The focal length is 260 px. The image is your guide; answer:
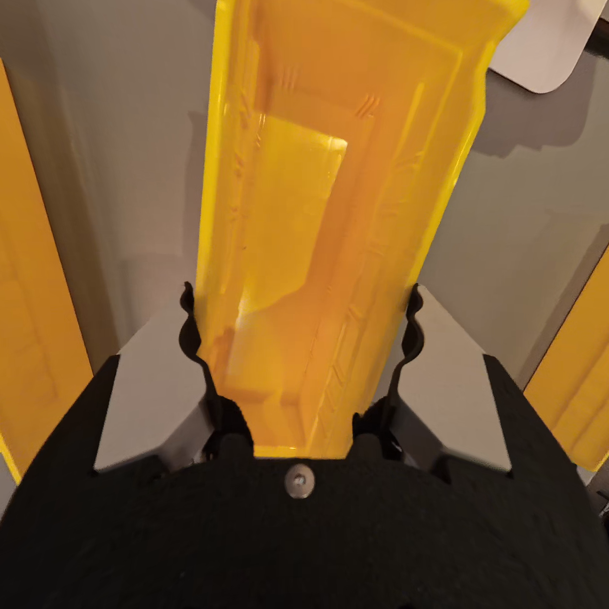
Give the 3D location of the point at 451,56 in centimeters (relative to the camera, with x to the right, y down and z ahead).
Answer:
(6.6, -11.1, 11.4)

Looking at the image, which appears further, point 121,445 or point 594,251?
point 594,251

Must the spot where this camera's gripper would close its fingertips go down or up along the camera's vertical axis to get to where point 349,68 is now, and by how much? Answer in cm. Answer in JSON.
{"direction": "up", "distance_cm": 11.5}

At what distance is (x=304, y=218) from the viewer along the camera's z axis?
202 millimetres

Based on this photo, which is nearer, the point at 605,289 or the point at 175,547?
the point at 175,547

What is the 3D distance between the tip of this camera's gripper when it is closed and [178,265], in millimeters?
138

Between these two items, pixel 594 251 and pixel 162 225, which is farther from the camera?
pixel 594 251

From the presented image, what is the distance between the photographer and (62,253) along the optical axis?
21.0cm

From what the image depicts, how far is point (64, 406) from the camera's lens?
0.20 meters

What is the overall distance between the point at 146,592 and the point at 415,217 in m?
0.15

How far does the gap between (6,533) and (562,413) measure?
1.522 ft

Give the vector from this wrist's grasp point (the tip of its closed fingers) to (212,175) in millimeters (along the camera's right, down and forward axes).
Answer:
(-37, -37, -48)

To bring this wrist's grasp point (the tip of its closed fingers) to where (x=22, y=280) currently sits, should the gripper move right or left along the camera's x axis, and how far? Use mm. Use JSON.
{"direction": "left", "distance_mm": 185}

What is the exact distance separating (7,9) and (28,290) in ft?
0.57

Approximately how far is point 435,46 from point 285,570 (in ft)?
0.60

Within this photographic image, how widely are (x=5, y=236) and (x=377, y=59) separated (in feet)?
0.78

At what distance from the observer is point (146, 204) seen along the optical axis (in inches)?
8.22

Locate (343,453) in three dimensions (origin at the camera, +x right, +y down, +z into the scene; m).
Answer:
(0.026, 0.101, 0.174)

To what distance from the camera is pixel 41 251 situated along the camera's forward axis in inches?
7.42

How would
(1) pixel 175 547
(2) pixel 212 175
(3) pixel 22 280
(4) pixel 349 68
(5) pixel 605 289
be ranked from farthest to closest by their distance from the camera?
1. (5) pixel 605 289
2. (3) pixel 22 280
3. (4) pixel 349 68
4. (2) pixel 212 175
5. (1) pixel 175 547

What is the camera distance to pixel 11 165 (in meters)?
0.17

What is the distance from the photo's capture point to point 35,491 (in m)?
0.05

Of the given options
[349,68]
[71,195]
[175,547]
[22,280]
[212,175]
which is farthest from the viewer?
[71,195]

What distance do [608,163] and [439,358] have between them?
1.208 ft

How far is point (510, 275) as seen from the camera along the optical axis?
11.55 inches

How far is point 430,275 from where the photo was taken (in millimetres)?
276

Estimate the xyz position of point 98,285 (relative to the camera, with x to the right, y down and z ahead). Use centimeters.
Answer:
(-18.0, -1.6, 22.3)
